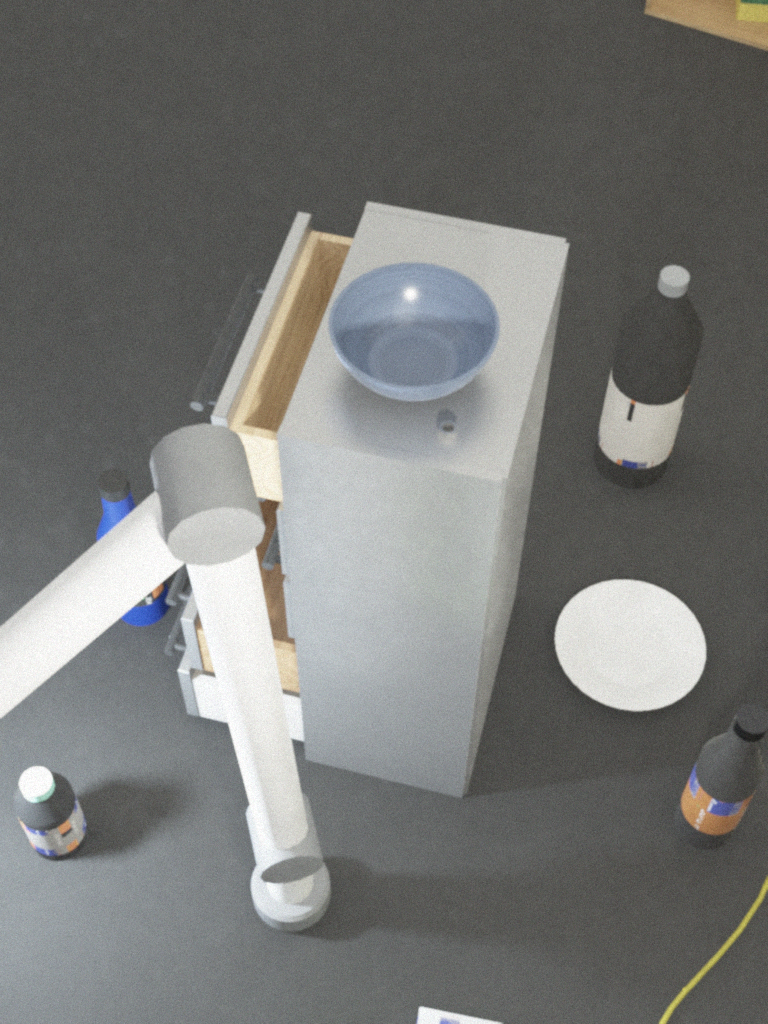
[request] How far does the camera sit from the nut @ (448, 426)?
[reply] 1.05 metres
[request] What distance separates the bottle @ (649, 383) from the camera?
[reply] 1.54 metres
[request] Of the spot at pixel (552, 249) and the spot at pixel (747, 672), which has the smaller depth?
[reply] the spot at pixel (552, 249)
